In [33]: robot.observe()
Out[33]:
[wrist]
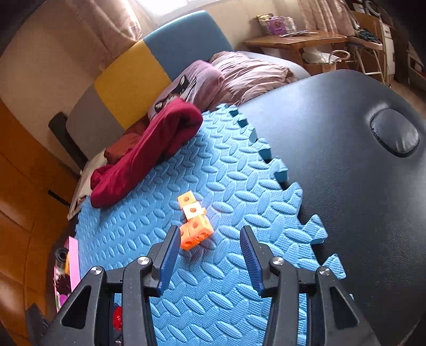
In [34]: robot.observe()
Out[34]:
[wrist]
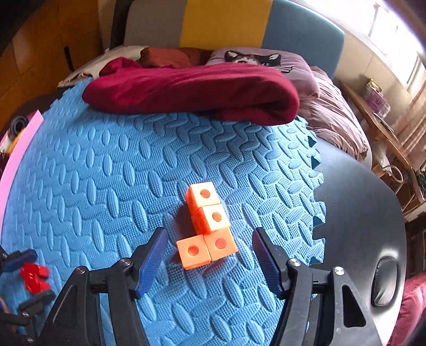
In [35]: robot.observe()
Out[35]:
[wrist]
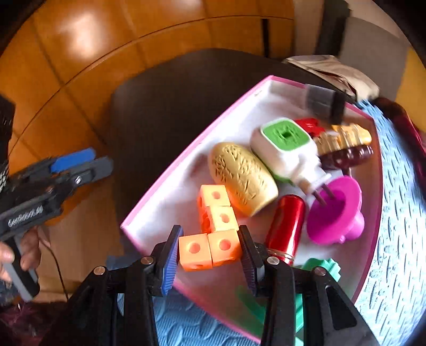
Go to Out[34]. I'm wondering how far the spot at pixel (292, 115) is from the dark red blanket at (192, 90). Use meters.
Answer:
0.120
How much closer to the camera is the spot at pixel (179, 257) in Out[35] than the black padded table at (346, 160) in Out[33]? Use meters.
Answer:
0.052
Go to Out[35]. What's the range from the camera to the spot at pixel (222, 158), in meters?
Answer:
0.129
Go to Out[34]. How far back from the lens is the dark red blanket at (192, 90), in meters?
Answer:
0.164
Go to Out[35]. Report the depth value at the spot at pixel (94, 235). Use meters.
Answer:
0.844
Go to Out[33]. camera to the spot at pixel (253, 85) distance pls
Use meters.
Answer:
0.362
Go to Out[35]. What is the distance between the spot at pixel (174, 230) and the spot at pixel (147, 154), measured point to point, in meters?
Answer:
0.163
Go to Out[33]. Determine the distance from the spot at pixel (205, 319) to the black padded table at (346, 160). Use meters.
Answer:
0.246
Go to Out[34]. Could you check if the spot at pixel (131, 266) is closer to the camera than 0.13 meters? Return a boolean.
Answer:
True
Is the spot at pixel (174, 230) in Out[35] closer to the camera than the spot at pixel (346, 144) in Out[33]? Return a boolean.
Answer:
True
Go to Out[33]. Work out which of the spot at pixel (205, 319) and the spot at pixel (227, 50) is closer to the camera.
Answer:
spot at pixel (205, 319)
